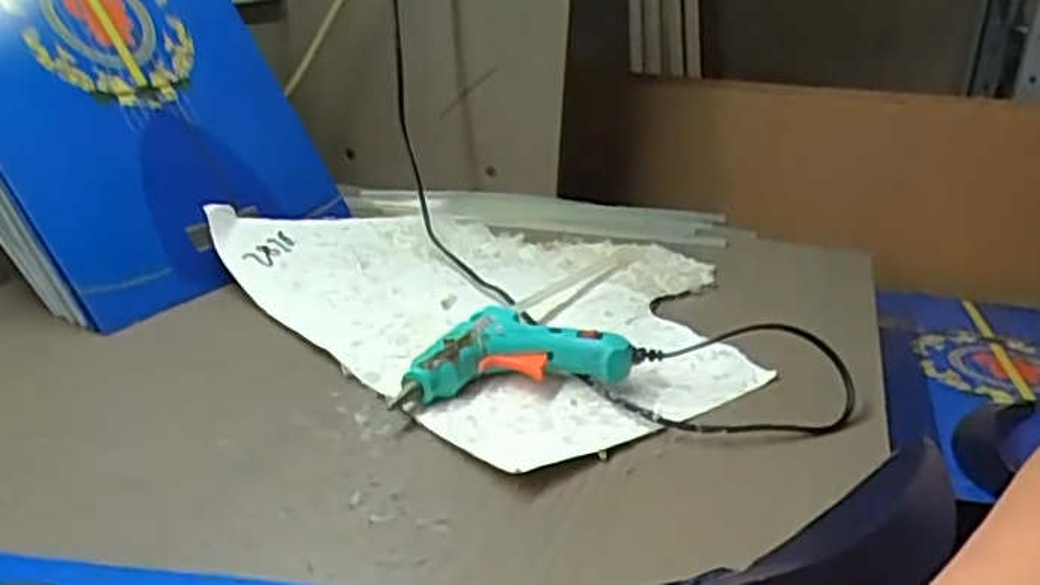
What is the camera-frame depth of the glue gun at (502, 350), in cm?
51.5
